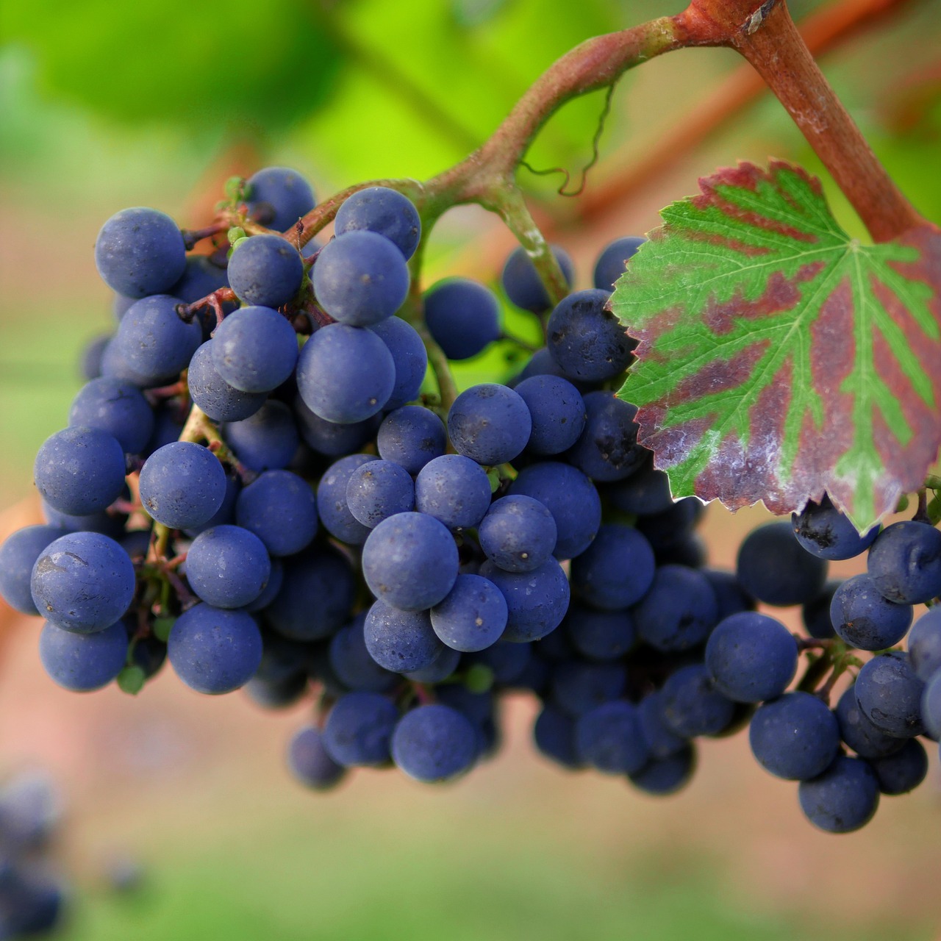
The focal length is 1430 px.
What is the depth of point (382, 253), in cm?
18.9
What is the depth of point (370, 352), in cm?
19.0
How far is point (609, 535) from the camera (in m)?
0.222
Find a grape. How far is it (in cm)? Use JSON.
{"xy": [83, 582], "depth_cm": 19.8}
